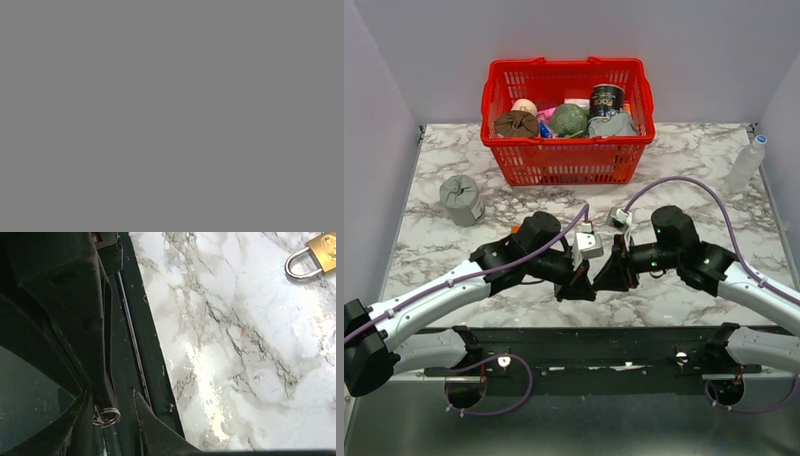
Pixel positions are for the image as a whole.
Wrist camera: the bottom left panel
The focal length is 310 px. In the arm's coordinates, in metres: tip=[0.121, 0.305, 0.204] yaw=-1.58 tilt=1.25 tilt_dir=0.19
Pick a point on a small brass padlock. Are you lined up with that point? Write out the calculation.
Small brass padlock: pixel (323, 249)
Going straight down, the gripper lands at: (112, 399)
Gap right in the image ≈ 0.118 m
Gap up in the image ≈ 0.152 m
Image right, in the arm's axes = (cos(yaw), sin(yaw)) = (cos(-1.58), sin(-1.58)) = (-0.009, -1.000)
Image up, in the arm's axes = (-sin(yaw), cos(yaw)) = (1.000, -0.009)
Move = gap right * image right + gap up * image up = 0.118 * (-0.009, -1.000) + 0.152 * (1.000, -0.009) = (0.151, -0.119) m
New position = tip + move = (0.121, 0.305) + (0.151, -0.119) = (0.272, 0.186) m
Length of the move = sqrt(0.151^2 + (-0.119)^2) = 0.192 m
Lined up (within 0.02 m)? 0.192 >= 0.02, so no
